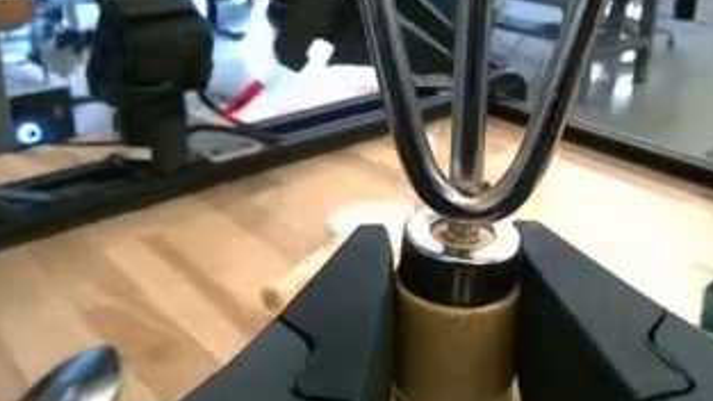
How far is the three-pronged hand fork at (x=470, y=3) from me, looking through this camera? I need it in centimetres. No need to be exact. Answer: About 9 cm
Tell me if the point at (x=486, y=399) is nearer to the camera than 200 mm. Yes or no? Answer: Yes
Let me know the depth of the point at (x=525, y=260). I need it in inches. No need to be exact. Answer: About 4 in
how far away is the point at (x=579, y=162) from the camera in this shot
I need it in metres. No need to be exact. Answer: About 0.70 m
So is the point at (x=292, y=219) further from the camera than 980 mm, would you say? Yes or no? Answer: No
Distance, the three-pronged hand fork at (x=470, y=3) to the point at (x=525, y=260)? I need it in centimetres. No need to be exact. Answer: About 3 cm
